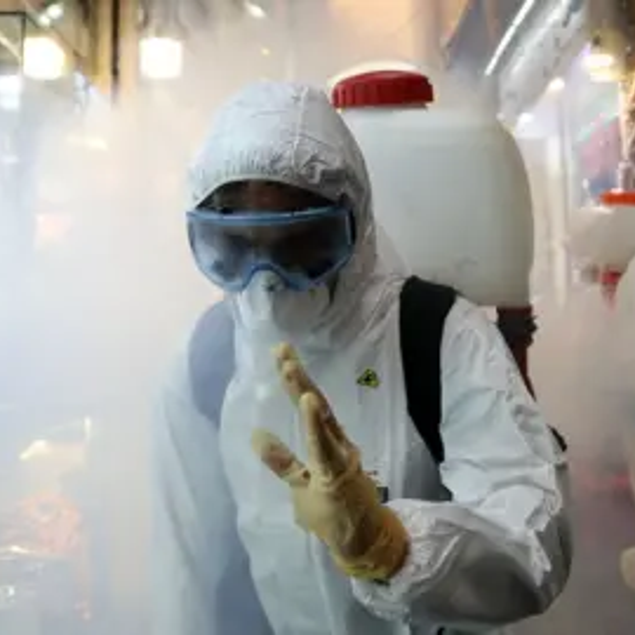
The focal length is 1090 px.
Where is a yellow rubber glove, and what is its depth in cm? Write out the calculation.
Location: (332, 485)
Edge pixels: (276, 349), (382, 579)
Size in pixels = sqrt((382 - 276)^2 + (579 - 349)^2) = 253 px
Physical size: about 21.5 cm
Distance = focal length * physical size / size in pixels = 1090 * 21.5 / 253 = 92.6 cm
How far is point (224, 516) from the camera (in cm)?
130.2
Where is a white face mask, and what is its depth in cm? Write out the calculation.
Location: (281, 306)
Edge pixels: (238, 302), (328, 306)
Size in pixels = sqrt((328 - 238)^2 + (306 - 302)^2) = 90 px
Physical size: about 9.7 cm
Distance = focal length * physical size / size in pixels = 1090 * 9.7 / 90 = 117.5 cm
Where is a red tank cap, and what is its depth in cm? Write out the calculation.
Location: (382, 90)
Edge pixels: (332, 92), (433, 88)
Size in pixels = sqrt((433 - 332)^2 + (92 - 88)^2) = 101 px
Physical size: about 13.3 cm
Distance = focal length * physical size / size in pixels = 1090 * 13.3 / 101 = 143.5 cm
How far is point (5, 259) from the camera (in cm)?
179.0
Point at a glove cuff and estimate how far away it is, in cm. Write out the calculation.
Location: (379, 549)
Edge pixels: (358, 577), (398, 518)
Size in pixels = sqrt((398 - 358)^2 + (577 - 518)^2) = 71 px
Physical size: about 6.1 cm
Distance = focal length * physical size / size in pixels = 1090 * 6.1 / 71 = 93.6 cm
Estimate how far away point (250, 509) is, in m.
1.232
